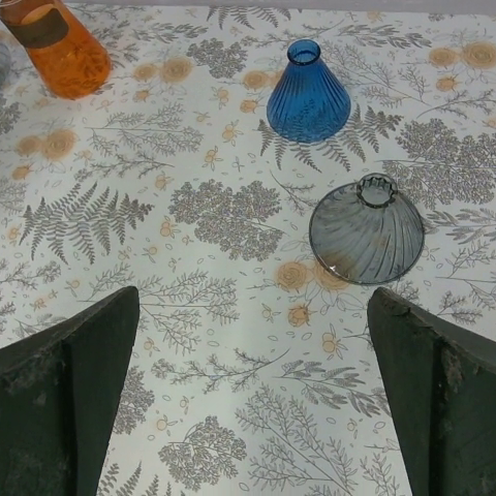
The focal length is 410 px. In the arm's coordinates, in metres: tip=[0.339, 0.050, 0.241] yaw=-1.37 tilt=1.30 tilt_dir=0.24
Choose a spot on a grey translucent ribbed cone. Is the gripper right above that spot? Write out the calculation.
Grey translucent ribbed cone: at (366, 226)
Spot straight below the gripper: (289, 371)
Gap right in the image ≈ 0.075 m
Gap up in the image ≈ 0.113 m
Image right, in the arm's axes = (cos(yaw), sin(yaw)) = (cos(-1.37), sin(-1.37)) = (0.199, -0.980)
Image up, in the arm's axes = (-sin(yaw), cos(yaw)) = (0.980, 0.199)
Move = gap right × image right + gap up × image up = 0.075 × (0.199, -0.980) + 0.113 × (0.980, 0.199) = (0.126, -0.051) m
Target = tip + move = (0.339, 0.050) + (0.126, -0.051) = (0.465, -0.001) m
Length of the move = √(0.126² + (-0.051)²) = 0.136 m
Lined up (within 0.02 m)? 0.136 ≥ 0.02, so no
